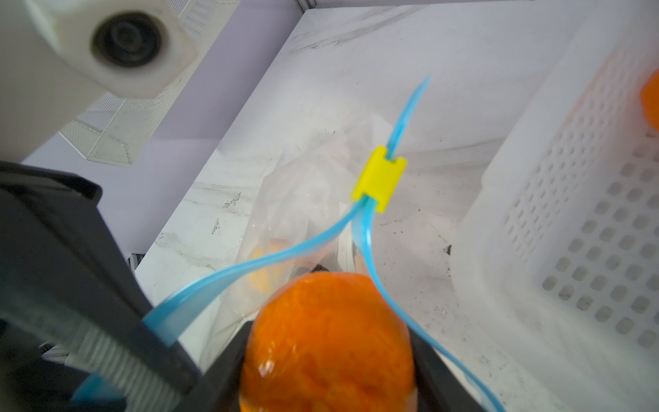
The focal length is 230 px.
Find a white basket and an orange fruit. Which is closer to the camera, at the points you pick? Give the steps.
White basket: at (554, 263), depth ≈ 17.3 cm
Orange fruit: at (328, 354), depth ≈ 6.7 cm
Compare the depths: 6.7 < 17.3
Answer: orange fruit
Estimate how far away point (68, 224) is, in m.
0.07
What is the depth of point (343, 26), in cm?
43.2
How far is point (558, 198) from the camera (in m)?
0.16
